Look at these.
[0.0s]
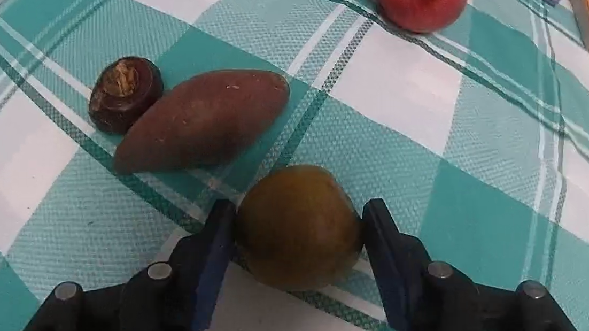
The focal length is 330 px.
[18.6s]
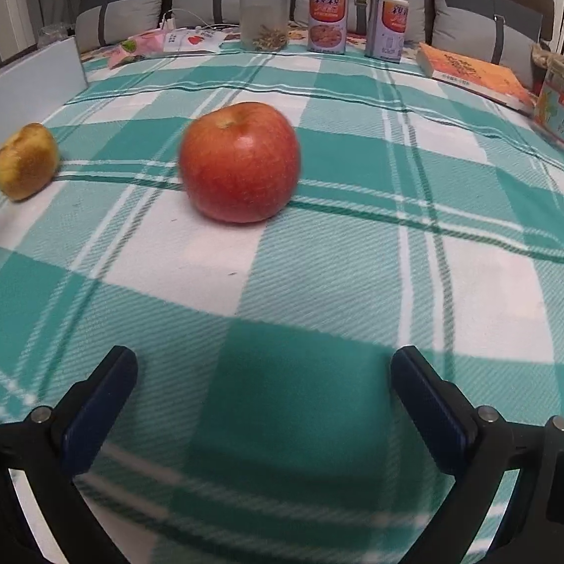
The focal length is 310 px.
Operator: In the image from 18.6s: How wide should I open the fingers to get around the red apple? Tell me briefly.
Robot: 6.2 cm, roughly.
